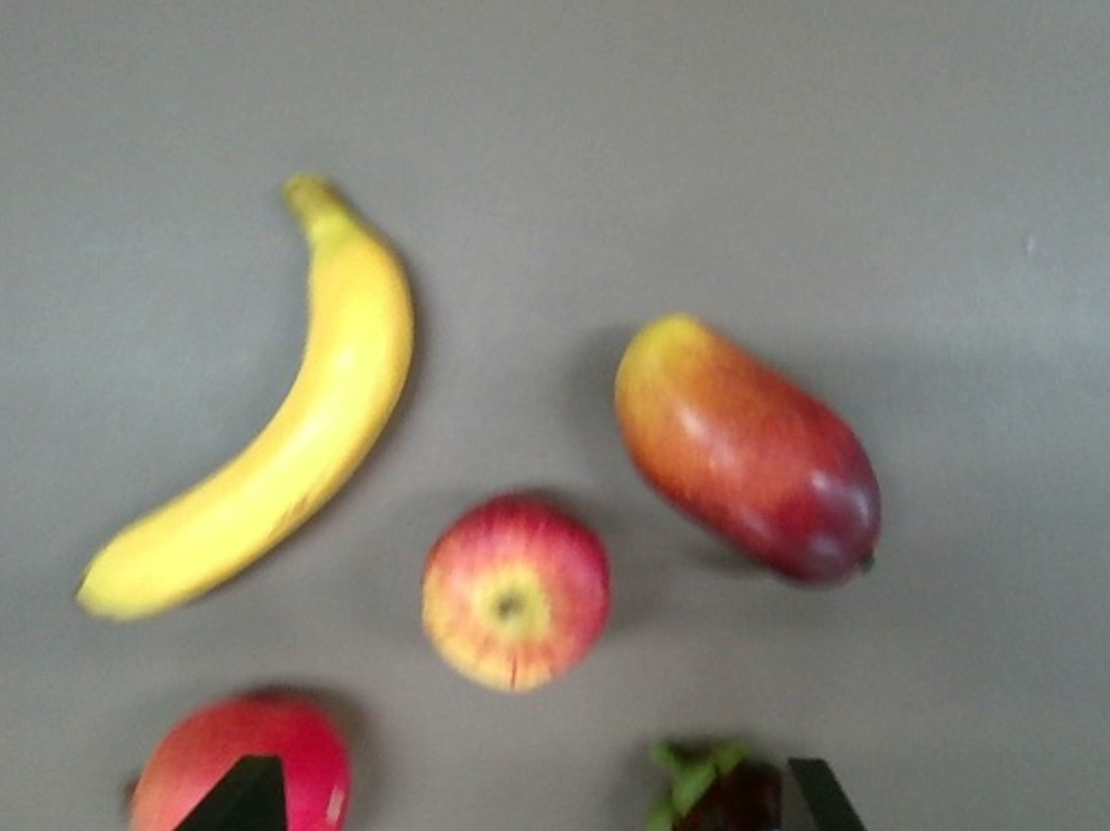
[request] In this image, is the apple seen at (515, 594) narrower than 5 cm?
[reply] No.
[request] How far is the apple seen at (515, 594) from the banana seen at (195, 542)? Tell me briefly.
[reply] Straight line: 13.0 cm.
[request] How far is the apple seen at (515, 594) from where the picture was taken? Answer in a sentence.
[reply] The apple seen at (515, 594) sits about 29.8 cm away.
